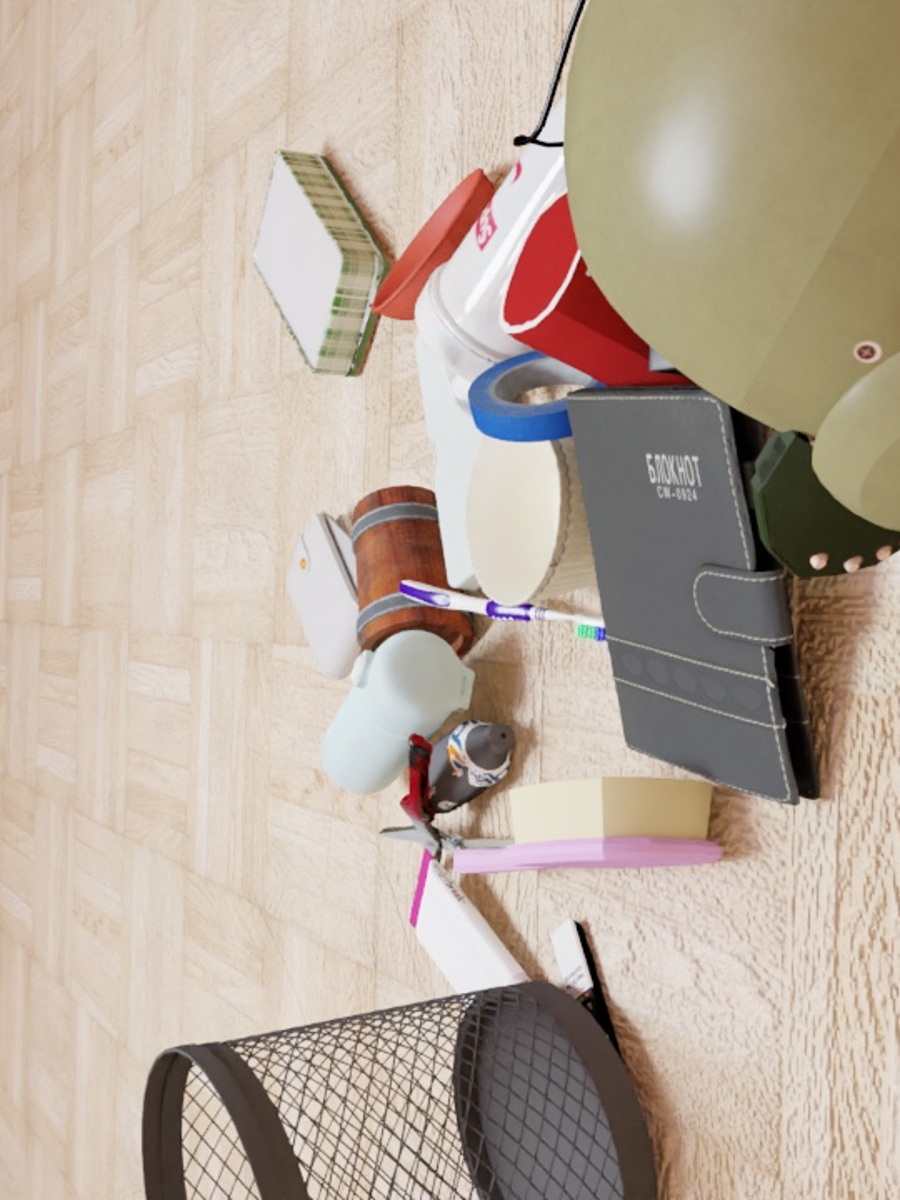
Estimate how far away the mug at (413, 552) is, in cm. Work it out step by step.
Opposite edges: (374, 491), (374, 650)
Real span ≈ 11.4 cm
Span in the image = 650 − 491 = 159 px
Focal length ≈ 1530 px
Distance from the camera = focal length × real span ÷ span in the image = 1530 × 11.4 ÷ 159 = 109.7 cm
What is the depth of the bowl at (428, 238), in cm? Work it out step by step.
Opposite edges: (482, 169), (385, 316)
Real span ≈ 12.1 cm
Span in the image = √((482 − 385)² + (316 − 169)²) = 176 px
Distance from the camera = focal length × real span ÷ span in the image = 1530 × 12.1 ÷ 176 = 105.2 cm
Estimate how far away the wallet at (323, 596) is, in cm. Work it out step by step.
Opposite edges: (317, 514), (332, 680)
Real span ≈ 13.6 cm
Span in the image = √((332 − 317)² + (680 − 514)²) = 167 px
Distance from the camera = focal length × real span ÷ span in the image = 1530 × 13.6 ÷ 167 = 124.6 cm
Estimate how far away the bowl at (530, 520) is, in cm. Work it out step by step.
Opposite edges: (529, 442), (529, 602)
Real span ≈ 9.7 cm
Span in the image = 602 − 442 = 160 px
Distance from the camera = focal length × real span ÷ span in the image = 1530 × 9.7 ÷ 160 = 92.8 cm
